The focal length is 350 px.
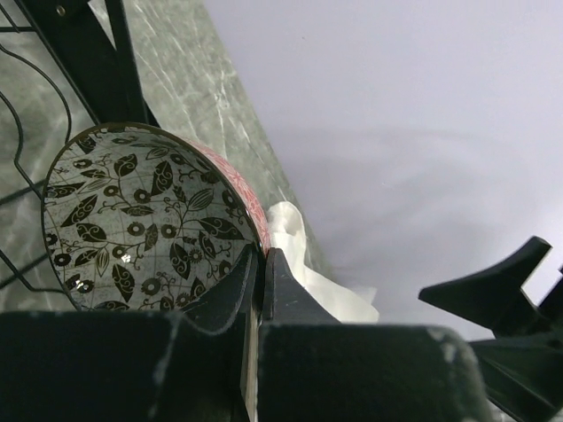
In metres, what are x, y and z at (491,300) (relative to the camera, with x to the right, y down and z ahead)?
(0.202, 0.085, 0.329)

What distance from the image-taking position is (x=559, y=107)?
0.430 metres

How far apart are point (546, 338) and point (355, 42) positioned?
396 millimetres

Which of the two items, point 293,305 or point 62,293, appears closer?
point 293,305

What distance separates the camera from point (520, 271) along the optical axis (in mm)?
317

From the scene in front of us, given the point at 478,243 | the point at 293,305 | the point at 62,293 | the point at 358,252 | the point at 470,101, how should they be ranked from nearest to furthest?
the point at 293,305 < the point at 62,293 < the point at 470,101 < the point at 478,243 < the point at 358,252

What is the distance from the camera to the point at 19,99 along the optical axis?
0.229 meters

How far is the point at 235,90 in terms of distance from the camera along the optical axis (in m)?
0.492

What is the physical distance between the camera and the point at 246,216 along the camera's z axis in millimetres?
136

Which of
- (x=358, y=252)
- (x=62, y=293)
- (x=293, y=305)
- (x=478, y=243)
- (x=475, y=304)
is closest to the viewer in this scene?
(x=293, y=305)

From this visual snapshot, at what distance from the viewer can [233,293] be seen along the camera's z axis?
9.2 cm

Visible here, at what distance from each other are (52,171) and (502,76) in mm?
493

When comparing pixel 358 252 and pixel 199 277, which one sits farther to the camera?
pixel 358 252

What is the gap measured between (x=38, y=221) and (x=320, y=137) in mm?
399

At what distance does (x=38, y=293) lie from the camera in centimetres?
20.8

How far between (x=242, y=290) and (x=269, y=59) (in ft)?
1.561

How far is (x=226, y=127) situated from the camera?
446 millimetres

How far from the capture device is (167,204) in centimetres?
18.9

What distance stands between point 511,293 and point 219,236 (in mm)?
293

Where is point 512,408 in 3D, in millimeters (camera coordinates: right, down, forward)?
(163, 139, 242)

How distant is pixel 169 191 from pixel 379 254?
1.582ft

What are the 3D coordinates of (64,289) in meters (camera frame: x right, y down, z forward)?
(-0.109, 0.040, 0.173)

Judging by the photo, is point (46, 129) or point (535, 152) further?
point (535, 152)
